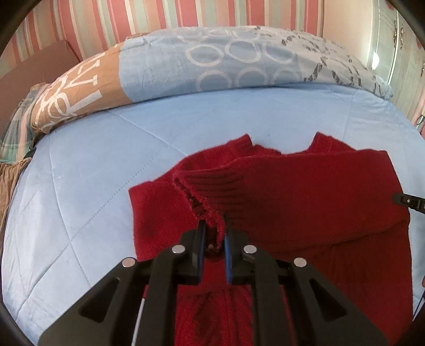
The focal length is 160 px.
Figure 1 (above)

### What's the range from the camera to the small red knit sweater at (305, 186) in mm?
Depth: 146 mm.

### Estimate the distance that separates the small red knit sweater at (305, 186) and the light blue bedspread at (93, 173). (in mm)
Roughly 345 mm in a straight line.

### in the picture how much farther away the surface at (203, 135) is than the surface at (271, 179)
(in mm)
134 mm.

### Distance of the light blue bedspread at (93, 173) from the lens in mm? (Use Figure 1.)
258 mm, roughly.

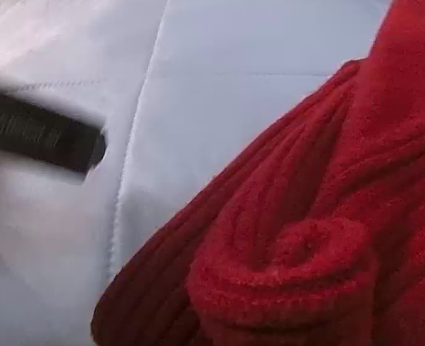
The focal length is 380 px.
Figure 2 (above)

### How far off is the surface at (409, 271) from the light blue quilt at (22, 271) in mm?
Approximately 162 mm.

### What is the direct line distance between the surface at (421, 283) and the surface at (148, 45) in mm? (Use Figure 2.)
Around 293 mm, point to point.

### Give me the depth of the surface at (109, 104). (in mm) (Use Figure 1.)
Its depth is about 382 mm.

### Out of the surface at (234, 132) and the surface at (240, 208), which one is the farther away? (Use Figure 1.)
The more distant is the surface at (234, 132).

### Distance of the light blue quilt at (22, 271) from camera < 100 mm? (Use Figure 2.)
No.

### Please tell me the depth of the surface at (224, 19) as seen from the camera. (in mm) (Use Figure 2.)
Around 362 mm.

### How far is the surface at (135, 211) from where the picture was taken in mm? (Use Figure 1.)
That's 184 mm.

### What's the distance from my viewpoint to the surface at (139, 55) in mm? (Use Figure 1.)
Around 328 mm.

